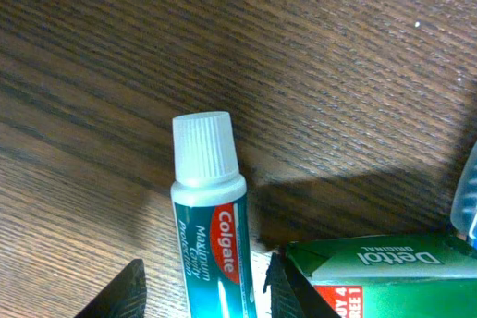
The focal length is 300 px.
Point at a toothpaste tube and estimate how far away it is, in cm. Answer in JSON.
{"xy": [210, 232], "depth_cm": 7.9}
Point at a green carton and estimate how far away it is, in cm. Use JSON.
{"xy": [384, 269], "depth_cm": 8.2}
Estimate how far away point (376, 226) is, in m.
0.10
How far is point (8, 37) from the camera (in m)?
0.09
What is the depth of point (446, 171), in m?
0.10
